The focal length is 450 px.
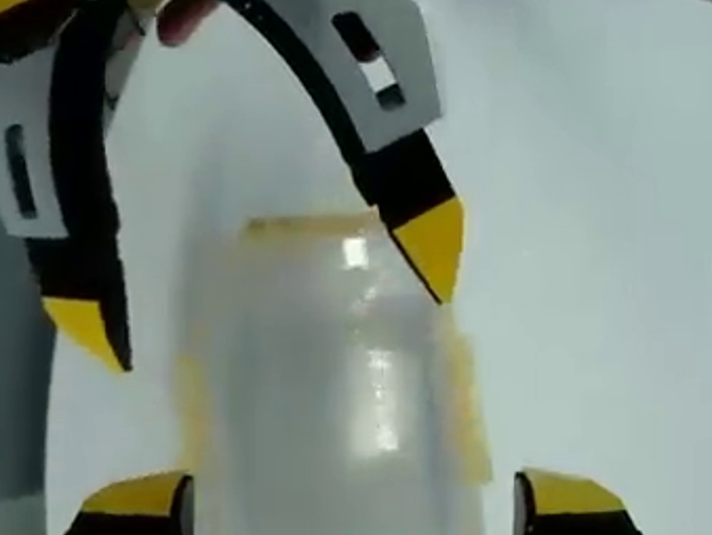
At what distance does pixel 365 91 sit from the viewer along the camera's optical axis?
0.091m

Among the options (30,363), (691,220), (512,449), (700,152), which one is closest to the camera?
(512,449)

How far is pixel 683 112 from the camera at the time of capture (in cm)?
34.1

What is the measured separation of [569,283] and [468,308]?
0.236ft

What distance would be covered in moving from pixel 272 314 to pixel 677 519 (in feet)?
0.956

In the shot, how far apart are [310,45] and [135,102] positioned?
0.339 m

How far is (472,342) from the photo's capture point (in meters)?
0.251

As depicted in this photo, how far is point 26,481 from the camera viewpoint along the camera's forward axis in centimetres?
21.3

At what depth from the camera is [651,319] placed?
9.92 inches

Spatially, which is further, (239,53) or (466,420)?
(239,53)

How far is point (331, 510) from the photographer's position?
0.697ft

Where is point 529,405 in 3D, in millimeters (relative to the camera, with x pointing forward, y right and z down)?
(233, 99, 79)

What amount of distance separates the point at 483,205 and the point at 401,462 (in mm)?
172

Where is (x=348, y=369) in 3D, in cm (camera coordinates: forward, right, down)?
(24.7, -0.4, 5.7)

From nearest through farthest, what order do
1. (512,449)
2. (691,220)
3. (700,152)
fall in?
(512,449) < (691,220) < (700,152)

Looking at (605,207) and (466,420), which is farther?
(605,207)

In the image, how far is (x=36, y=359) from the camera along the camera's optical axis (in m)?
0.256

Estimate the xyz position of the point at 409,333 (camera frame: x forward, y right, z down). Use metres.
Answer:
(0.255, 0.031, 0.038)

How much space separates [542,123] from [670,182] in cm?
12.4

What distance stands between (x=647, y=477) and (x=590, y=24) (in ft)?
1.495

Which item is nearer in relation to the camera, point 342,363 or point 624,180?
point 342,363

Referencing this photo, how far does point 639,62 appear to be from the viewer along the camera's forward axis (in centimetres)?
37.4

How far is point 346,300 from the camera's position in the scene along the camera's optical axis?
0.264m
